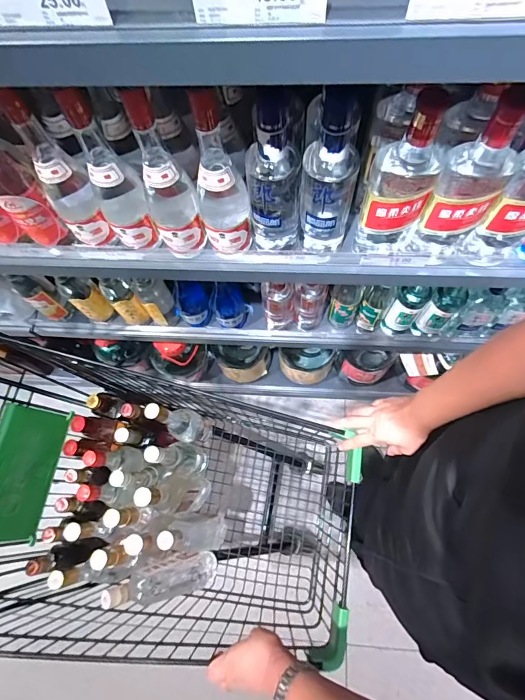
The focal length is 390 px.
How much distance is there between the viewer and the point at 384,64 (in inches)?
12.25

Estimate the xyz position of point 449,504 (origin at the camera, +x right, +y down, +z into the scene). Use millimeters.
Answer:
(199, 165, 414)

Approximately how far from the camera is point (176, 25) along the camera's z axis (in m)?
0.307

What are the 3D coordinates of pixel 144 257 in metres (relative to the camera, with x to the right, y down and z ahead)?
(-0.197, -0.154, 0.644)

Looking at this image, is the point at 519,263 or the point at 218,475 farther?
the point at 218,475

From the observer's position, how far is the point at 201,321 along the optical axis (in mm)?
928

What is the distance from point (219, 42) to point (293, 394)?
3.583 feet

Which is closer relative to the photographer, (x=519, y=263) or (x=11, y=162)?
(x=11, y=162)

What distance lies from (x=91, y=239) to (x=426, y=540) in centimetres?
62.4

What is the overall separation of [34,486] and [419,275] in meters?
0.855

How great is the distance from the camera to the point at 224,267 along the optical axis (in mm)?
641

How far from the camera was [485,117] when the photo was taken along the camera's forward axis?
0.475 metres

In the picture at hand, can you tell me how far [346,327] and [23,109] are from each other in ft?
2.384

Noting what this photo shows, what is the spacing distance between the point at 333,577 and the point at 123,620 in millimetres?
373

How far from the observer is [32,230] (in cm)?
58.9

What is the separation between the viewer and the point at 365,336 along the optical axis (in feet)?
3.061

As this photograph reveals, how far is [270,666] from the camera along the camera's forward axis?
0.496 meters

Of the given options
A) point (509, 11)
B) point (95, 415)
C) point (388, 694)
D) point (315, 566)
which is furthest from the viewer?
point (388, 694)

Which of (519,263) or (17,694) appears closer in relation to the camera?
(519,263)

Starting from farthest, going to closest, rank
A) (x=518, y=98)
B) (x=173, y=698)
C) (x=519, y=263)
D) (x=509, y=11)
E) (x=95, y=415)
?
(x=173, y=698)
(x=95, y=415)
(x=519, y=263)
(x=518, y=98)
(x=509, y=11)

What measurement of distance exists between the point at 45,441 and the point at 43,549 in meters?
0.219

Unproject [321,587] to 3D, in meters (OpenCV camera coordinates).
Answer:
(0.109, 0.444, 0.724)

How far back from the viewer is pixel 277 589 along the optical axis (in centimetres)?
84.3
